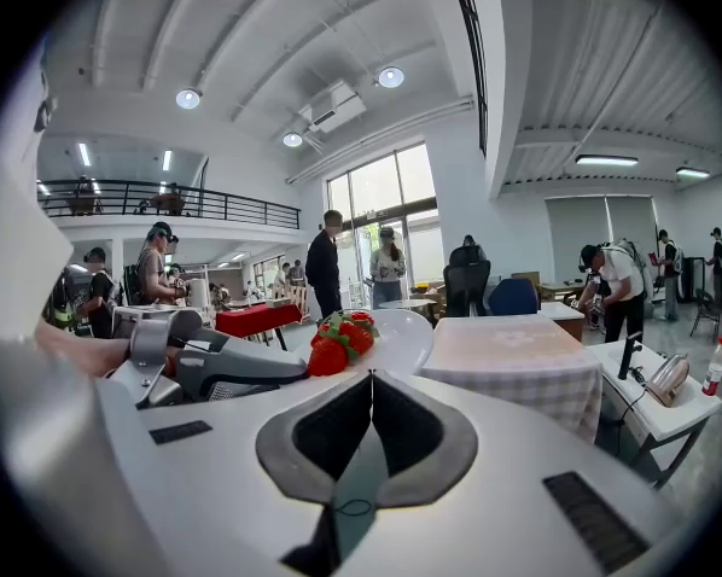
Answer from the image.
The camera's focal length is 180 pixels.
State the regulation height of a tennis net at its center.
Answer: 3 feet (about 91 cm)
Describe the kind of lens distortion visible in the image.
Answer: Strong fisheye distortion with dark corners
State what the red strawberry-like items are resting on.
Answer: The red strawberry-like items are on a white plate.
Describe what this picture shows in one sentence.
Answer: A wide-angle view past a gripper shows a bright, high-ceilinged indoor workspace with several people, tables and some red strawberry-like items on a white plate.
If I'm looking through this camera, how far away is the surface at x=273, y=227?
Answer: About 497 centimeters from the camera.
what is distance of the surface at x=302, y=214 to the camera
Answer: Roughly 592 centimeters.
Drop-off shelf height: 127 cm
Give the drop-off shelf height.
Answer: 127 cm
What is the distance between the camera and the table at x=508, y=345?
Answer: Roughly 57 centimeters from the viewpoint.
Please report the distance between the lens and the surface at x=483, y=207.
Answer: I'd say 331 centimeters.
